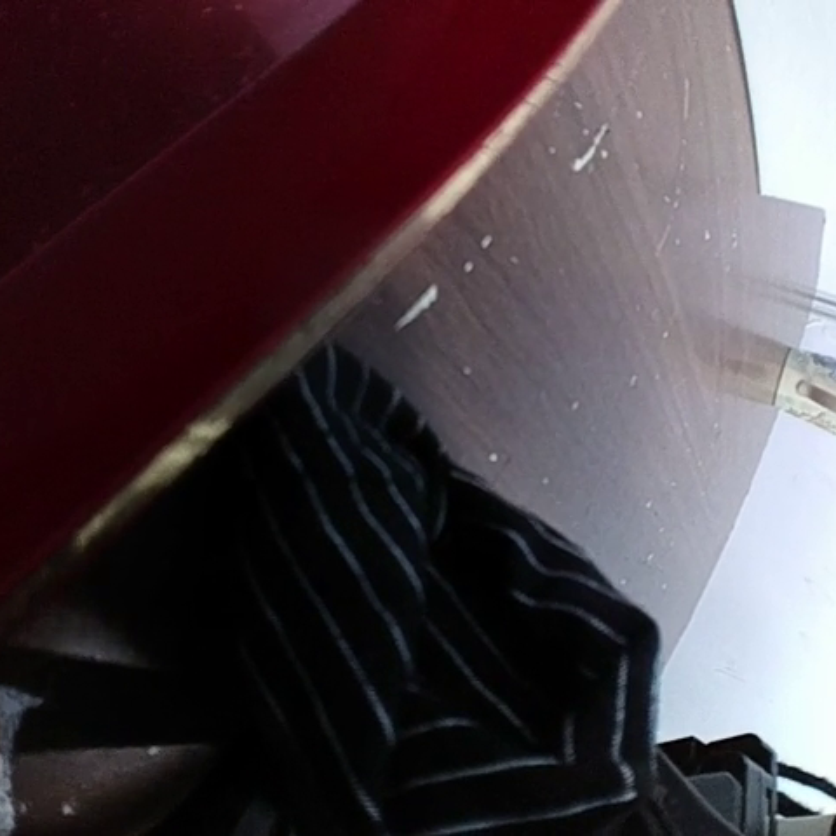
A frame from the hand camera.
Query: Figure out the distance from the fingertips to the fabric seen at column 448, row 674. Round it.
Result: 4 cm.
